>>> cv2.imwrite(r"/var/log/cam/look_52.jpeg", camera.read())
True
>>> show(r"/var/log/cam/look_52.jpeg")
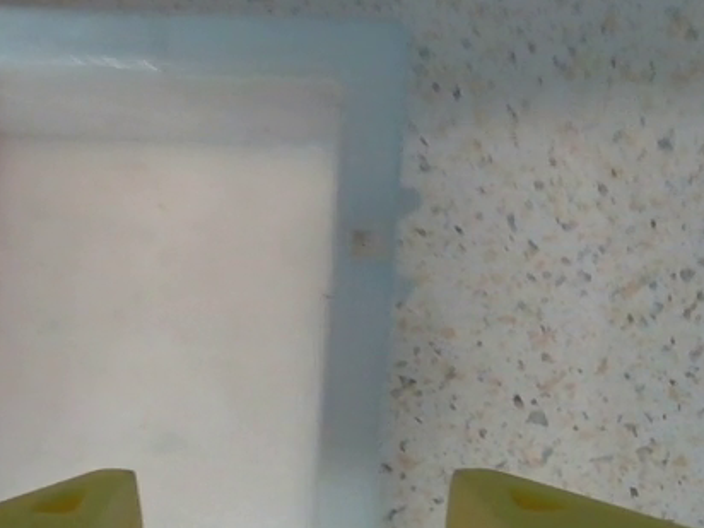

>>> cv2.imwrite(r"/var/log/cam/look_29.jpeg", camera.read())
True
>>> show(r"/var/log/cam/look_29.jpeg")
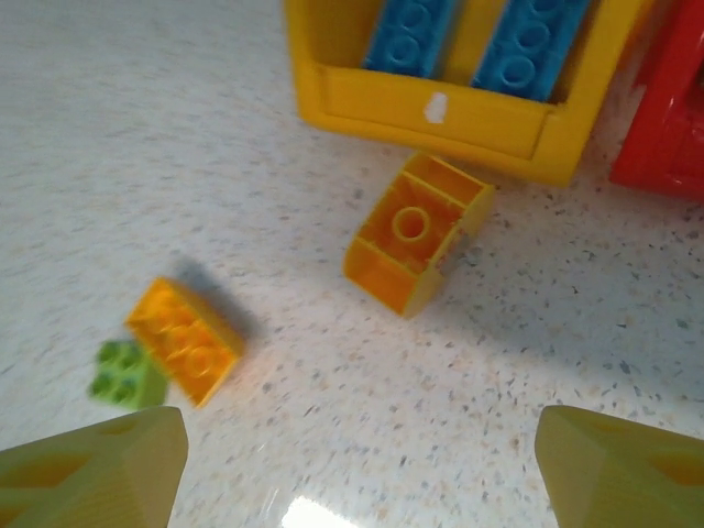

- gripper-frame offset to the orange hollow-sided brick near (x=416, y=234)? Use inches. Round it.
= 1 to the right, 0 up, 3 forward
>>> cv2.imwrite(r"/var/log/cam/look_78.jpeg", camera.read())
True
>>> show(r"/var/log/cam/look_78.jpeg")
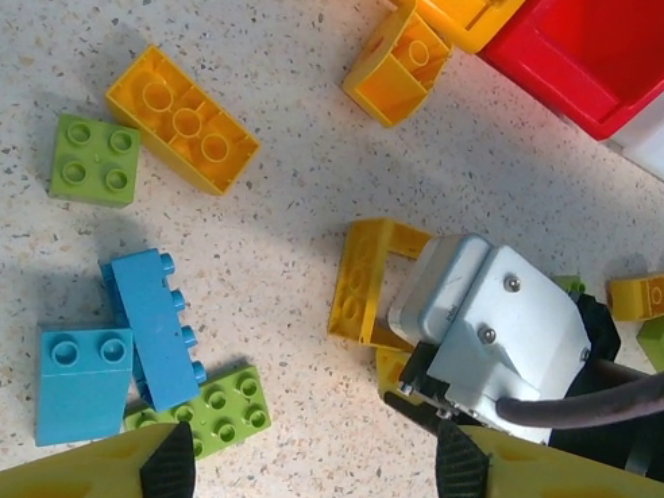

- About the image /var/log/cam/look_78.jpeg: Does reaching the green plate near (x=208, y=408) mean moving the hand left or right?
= left
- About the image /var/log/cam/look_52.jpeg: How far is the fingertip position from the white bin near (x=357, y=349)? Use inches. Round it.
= 1
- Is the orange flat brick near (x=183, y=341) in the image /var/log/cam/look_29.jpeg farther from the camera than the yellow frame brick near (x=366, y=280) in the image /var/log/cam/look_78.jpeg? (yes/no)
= No.
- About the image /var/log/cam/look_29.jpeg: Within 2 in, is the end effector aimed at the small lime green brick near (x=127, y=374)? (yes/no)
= No.
